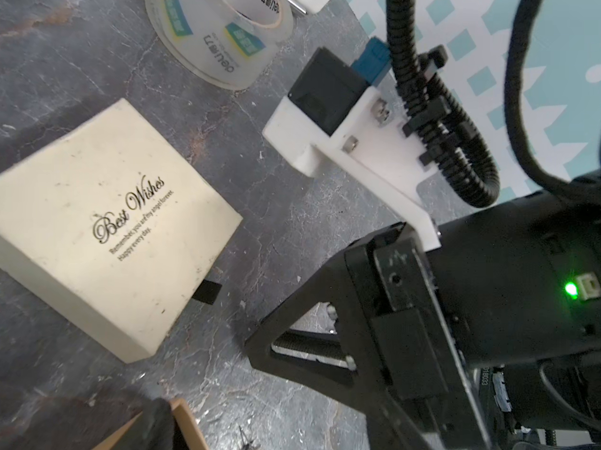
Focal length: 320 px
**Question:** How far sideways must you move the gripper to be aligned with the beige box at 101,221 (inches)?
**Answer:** That's 2.6 inches left.

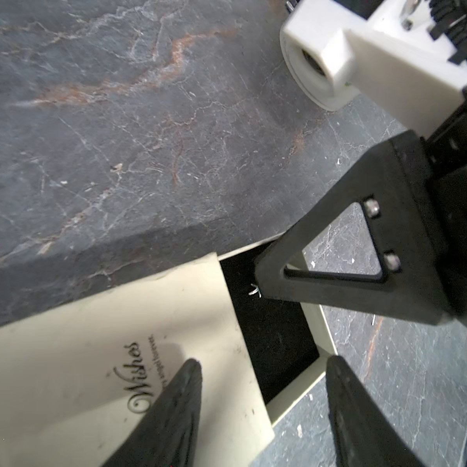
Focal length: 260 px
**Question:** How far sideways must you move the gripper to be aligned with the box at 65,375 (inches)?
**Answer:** That's 2.3 inches left.

